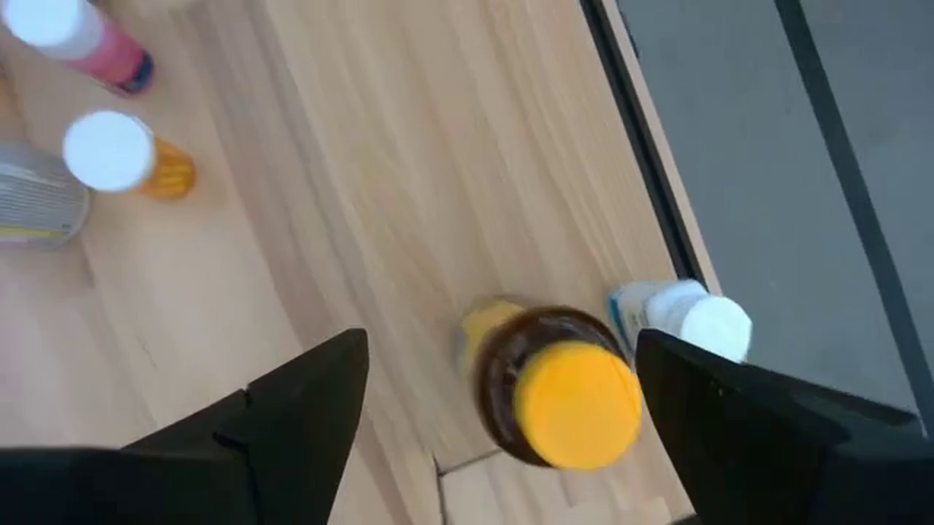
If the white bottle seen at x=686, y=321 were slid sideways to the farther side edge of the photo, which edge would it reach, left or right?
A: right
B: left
B

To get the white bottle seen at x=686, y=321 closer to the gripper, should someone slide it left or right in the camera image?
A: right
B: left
B

